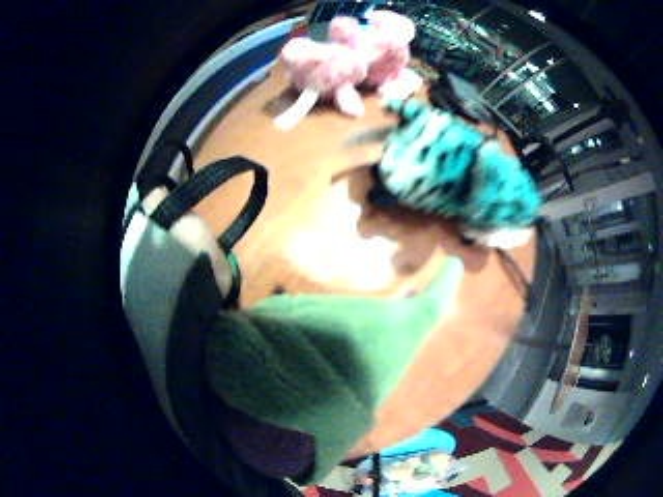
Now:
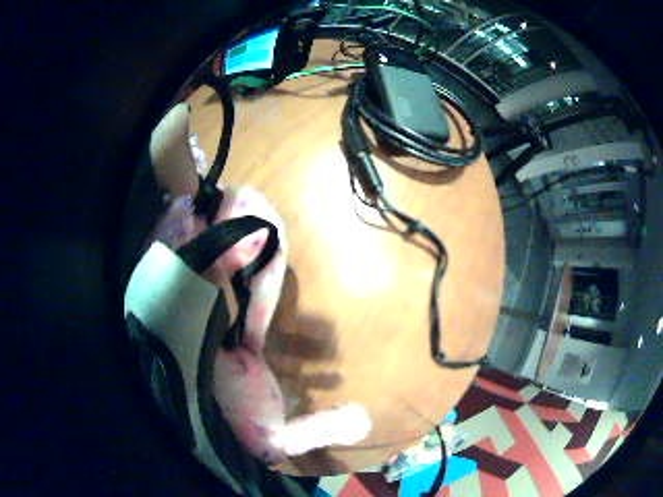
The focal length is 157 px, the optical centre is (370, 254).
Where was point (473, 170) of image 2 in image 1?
[502, 147]
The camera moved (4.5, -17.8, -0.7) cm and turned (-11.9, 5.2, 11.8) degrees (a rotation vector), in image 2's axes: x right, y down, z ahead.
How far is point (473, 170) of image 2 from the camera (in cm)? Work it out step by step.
Same point in image 1: (502, 147)
Lens distortion: too large to triangulate
Estimated depth ≈ 17.6 cm
